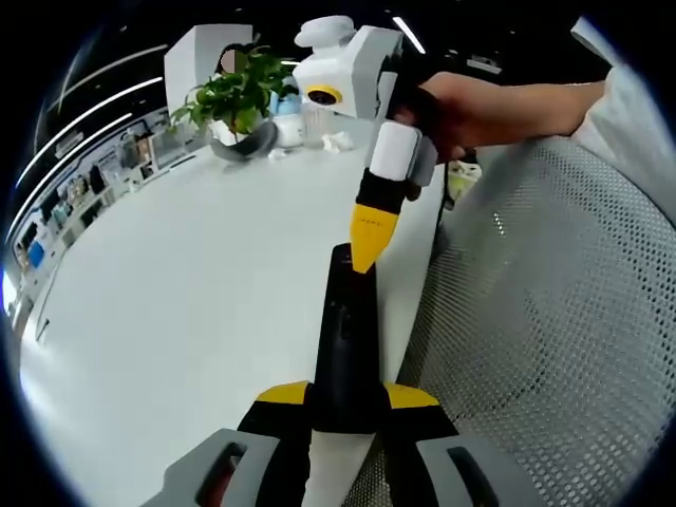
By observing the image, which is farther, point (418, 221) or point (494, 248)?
point (418, 221)

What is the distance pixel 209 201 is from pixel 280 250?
0.725 ft

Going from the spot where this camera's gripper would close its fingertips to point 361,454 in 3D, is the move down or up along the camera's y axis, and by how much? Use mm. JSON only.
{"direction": "down", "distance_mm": 51}

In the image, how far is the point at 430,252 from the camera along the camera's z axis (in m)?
0.209

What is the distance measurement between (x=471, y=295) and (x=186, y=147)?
289.5 cm

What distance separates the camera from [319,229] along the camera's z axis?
0.239 metres

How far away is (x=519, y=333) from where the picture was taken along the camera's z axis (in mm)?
101

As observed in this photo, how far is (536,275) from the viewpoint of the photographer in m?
0.103

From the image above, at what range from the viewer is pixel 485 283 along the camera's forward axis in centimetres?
14.6

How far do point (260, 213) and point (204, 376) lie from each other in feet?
0.691

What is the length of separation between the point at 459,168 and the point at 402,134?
37.62 inches

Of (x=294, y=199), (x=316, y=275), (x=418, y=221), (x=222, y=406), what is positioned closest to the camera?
(x=222, y=406)

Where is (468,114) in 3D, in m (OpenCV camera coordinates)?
(0.079, -0.105, 0.107)

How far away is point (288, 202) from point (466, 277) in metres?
0.237

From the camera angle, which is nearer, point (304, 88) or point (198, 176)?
point (304, 88)

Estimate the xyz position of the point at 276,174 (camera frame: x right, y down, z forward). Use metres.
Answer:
(-0.137, -0.178, 0.370)

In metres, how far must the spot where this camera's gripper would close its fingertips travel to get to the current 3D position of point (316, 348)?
0.028

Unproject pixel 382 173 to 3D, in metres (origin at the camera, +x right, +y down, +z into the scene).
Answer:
(0.017, -0.050, 0.106)

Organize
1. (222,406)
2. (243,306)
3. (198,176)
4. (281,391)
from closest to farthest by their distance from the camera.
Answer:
(281,391), (222,406), (243,306), (198,176)

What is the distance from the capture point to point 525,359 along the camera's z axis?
0.287ft

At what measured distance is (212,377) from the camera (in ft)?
0.400

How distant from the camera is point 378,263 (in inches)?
7.86

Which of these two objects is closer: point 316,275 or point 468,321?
point 468,321

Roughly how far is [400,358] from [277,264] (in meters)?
0.136

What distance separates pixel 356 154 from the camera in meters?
0.444

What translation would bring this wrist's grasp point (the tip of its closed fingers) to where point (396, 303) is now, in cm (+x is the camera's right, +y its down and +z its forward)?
(3.8, -2.5, 4.4)

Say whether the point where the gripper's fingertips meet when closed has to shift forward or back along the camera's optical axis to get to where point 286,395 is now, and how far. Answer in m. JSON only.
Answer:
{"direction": "back", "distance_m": 0.040}
